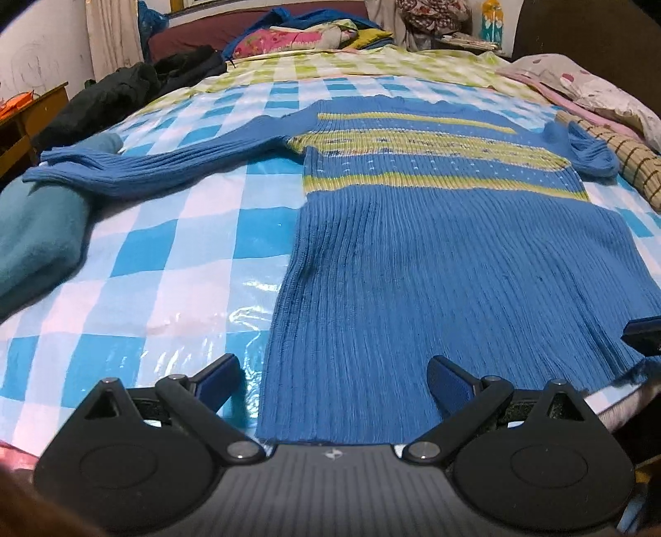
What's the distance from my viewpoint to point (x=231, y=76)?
Roughly 697 mm

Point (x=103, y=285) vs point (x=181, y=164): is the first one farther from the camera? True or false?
False

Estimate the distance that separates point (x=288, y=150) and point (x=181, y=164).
Roughly 112 mm

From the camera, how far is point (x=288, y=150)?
Roughly 294 mm

